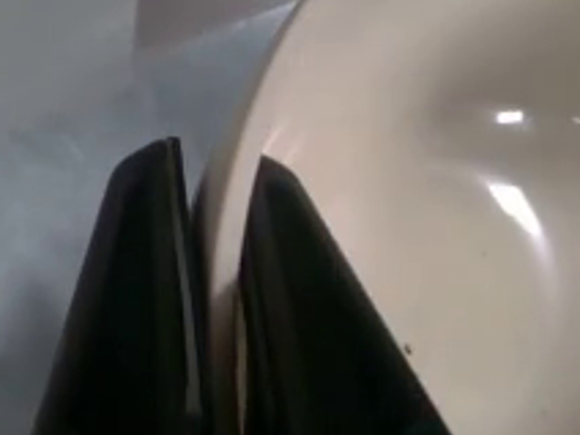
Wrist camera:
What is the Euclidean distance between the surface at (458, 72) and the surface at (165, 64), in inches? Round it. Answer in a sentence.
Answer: My estimate is 24 inches.
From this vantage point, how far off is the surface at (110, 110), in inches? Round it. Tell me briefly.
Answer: Roughly 29 inches from the viewpoint.
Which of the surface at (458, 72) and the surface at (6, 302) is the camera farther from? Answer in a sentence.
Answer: The surface at (6, 302) is more distant.
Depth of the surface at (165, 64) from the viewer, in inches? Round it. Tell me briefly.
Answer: Approximately 29 inches.
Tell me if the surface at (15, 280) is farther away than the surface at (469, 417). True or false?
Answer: True.
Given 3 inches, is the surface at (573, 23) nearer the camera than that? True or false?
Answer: False.
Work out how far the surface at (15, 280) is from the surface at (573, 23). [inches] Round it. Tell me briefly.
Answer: Straight line: 25 inches.
